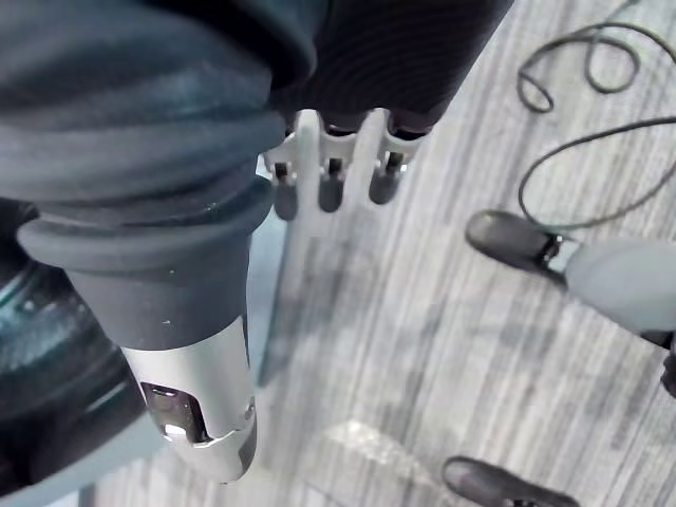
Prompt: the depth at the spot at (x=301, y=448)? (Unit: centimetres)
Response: 66

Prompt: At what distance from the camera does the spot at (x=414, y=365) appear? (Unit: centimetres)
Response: 56

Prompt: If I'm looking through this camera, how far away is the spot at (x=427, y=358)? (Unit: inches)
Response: 22

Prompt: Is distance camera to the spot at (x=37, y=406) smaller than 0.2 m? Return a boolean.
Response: false

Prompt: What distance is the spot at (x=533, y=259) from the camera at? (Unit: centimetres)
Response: 46

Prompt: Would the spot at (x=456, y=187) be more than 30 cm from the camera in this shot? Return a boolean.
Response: true

